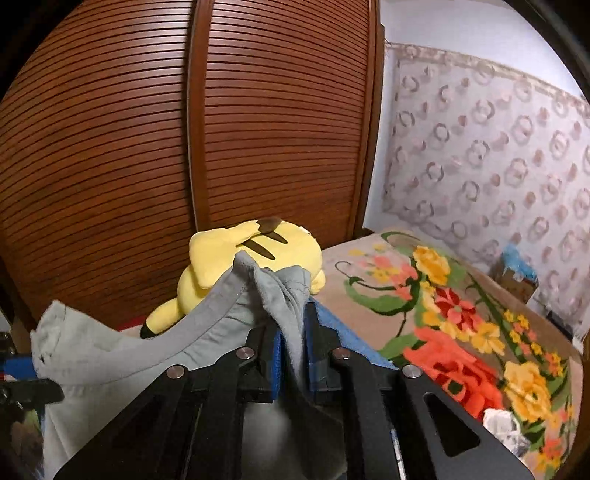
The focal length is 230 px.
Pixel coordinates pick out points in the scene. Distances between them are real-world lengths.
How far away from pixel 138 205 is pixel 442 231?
1.803 metres

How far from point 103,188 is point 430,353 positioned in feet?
3.158

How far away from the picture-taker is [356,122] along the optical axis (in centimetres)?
81.4

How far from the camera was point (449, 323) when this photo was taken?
22.05 inches

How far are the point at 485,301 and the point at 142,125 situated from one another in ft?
4.219

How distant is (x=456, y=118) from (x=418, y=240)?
1.031m

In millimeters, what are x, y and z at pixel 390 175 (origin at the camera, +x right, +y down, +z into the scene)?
(815, -636, 1699)

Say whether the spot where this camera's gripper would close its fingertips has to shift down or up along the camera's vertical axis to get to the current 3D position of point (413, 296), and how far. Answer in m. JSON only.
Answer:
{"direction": "down", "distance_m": 0.105}

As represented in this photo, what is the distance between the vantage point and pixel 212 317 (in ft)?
0.451

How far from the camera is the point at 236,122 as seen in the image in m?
0.562

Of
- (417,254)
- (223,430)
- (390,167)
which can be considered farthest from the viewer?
(390,167)

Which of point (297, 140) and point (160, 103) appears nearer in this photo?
point (160, 103)

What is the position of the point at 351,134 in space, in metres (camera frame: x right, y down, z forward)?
(0.244, -0.485, 0.830)

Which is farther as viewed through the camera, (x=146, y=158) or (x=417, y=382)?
(x=146, y=158)

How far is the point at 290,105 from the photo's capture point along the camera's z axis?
0.628 m

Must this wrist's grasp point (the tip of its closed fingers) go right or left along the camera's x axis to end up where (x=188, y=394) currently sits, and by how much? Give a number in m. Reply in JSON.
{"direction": "left", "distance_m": 0.035}

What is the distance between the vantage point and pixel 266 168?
0.696 meters

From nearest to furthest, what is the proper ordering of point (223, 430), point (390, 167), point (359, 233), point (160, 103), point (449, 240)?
point (223, 430) → point (160, 103) → point (359, 233) → point (449, 240) → point (390, 167)

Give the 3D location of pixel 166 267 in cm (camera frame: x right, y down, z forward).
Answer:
(-41.1, 4.9, 67.1)

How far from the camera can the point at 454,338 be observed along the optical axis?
0.512 metres

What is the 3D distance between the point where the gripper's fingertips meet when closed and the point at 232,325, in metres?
0.039

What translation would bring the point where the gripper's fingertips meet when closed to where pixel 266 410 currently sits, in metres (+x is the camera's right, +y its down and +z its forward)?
(-0.013, 0.034, -0.045)

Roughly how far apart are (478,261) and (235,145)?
5.446 feet

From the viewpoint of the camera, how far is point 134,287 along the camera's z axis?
61.9 cm

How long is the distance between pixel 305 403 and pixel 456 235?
1751 millimetres

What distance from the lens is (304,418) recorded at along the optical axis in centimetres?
7.9

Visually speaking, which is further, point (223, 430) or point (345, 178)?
point (345, 178)
